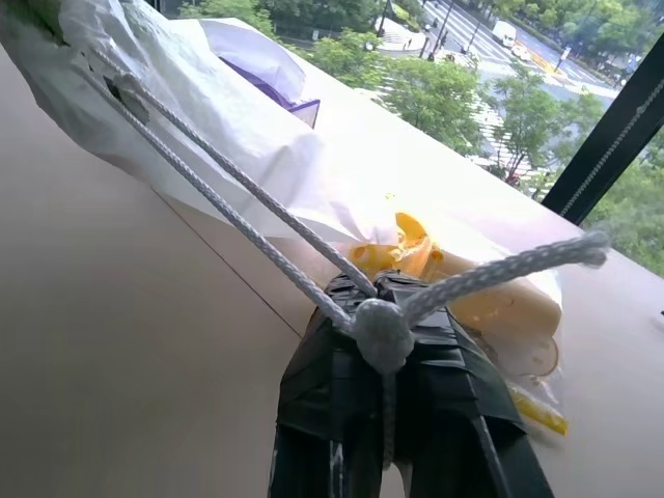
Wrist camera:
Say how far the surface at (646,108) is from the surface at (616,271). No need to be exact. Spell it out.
Fifteen inches
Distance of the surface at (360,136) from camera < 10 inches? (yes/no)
No
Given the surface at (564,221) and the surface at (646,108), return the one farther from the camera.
The surface at (646,108)
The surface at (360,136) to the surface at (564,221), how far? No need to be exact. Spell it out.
Thirteen inches
